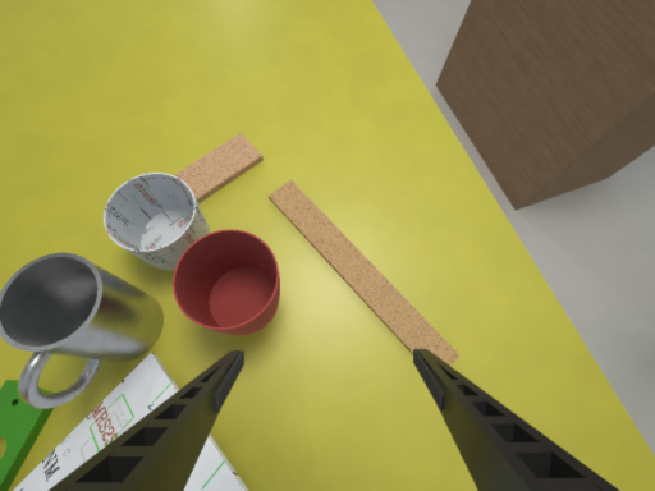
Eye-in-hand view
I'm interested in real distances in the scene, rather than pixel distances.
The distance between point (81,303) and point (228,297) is 122 mm.
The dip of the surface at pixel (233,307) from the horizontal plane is 0°.
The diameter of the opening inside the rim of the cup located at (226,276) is 76 mm.
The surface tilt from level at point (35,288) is 90°.
